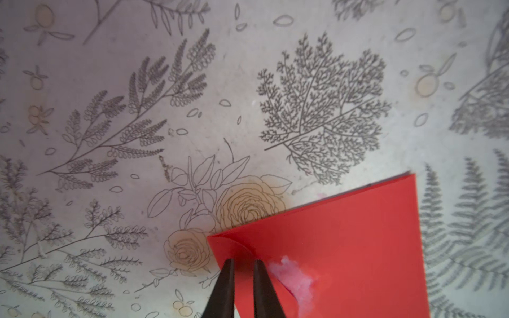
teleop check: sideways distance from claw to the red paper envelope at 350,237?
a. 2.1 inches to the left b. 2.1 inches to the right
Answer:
b.
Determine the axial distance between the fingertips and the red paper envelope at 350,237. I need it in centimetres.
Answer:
0.6 centimetres.
